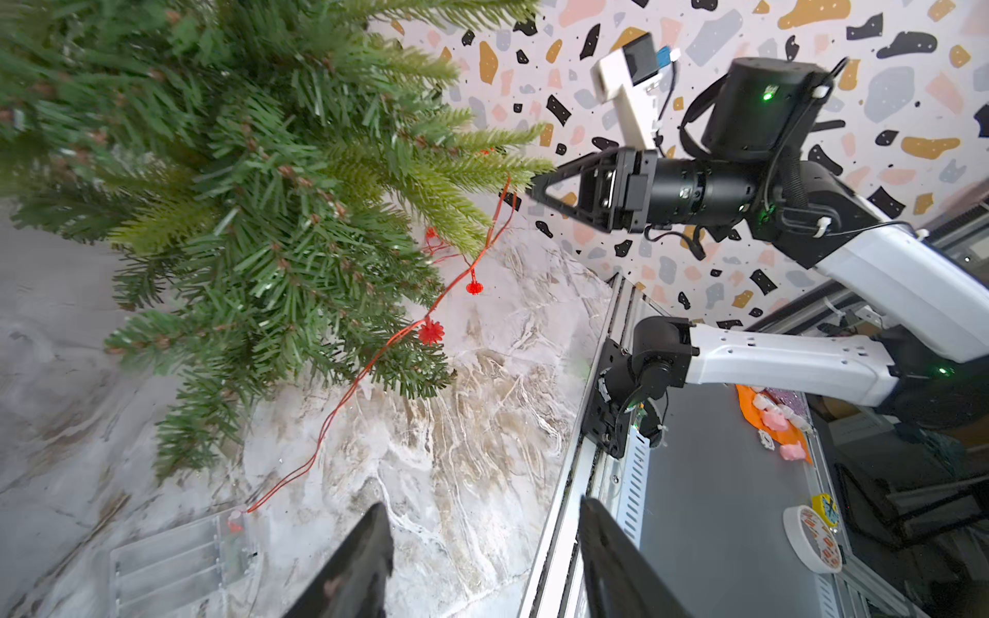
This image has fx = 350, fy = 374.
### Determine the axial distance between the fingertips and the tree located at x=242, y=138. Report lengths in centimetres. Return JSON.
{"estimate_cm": 9}

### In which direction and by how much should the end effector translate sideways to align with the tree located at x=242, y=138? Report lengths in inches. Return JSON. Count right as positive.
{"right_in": -4}

